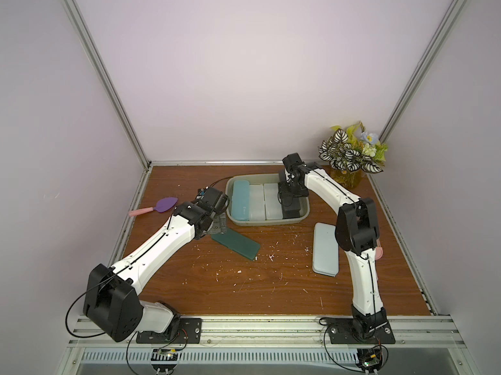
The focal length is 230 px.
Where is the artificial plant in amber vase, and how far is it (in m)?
(350, 152), 0.889 m
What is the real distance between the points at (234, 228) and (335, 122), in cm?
67.0
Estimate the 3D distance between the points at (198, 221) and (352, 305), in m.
0.52
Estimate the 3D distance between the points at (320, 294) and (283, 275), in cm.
14.1
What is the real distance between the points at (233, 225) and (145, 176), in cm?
58.9
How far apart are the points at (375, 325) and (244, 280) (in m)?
0.42
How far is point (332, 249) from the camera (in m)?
0.90
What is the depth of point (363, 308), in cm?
64.3
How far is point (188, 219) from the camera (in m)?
0.55
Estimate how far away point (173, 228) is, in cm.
52.7
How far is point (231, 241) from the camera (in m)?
0.93
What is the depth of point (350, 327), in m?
0.75
